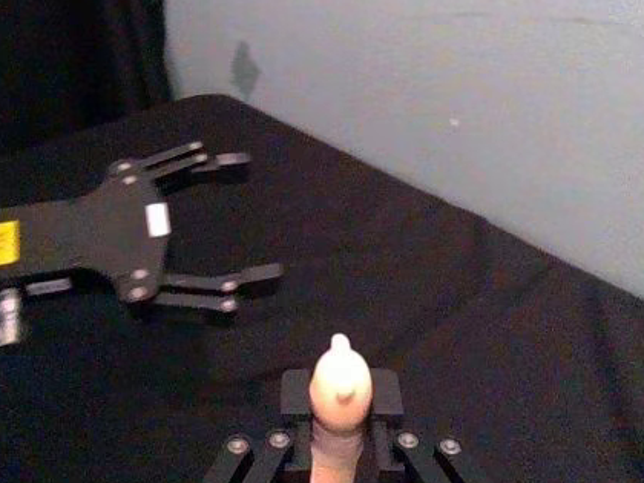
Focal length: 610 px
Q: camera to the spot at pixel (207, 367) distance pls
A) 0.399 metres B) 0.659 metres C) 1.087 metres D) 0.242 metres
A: A
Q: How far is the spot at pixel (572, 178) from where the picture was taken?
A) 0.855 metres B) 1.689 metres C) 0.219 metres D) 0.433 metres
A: D
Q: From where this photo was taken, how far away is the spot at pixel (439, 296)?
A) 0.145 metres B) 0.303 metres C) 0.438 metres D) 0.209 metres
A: C
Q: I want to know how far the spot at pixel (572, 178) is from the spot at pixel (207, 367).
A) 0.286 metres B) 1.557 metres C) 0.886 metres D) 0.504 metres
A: A
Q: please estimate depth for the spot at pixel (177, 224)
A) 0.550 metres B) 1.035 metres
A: A
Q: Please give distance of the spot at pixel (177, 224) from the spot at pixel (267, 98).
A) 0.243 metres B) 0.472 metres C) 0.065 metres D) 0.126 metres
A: A
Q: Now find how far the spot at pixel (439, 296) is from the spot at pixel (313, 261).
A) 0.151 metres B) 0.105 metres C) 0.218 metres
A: B
